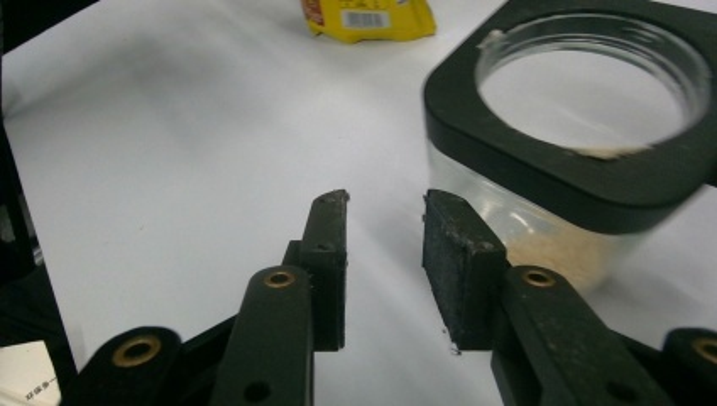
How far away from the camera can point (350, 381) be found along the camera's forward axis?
148mm

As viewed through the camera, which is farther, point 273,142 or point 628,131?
point 273,142

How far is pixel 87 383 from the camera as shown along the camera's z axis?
5.1cm

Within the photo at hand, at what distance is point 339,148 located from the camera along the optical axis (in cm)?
21.6

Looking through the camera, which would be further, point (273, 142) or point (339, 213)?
point (273, 142)

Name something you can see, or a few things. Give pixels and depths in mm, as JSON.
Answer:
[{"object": "jar", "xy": [509, 161], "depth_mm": 92}]

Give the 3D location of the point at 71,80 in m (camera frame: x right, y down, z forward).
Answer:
(-0.256, -0.109, 0.326)

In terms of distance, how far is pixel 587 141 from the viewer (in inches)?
7.17

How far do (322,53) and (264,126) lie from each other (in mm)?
74

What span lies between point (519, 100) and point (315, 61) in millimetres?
142

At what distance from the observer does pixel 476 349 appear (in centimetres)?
7.9

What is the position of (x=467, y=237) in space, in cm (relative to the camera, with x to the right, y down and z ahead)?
(2.3, 0.7, 7.8)

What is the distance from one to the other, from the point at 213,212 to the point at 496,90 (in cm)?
17.8

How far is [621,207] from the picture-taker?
0.254 ft

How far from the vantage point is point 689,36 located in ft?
0.327

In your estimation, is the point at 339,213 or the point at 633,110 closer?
the point at 339,213

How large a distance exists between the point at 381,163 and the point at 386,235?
45 mm

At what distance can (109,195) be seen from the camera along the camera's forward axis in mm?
239
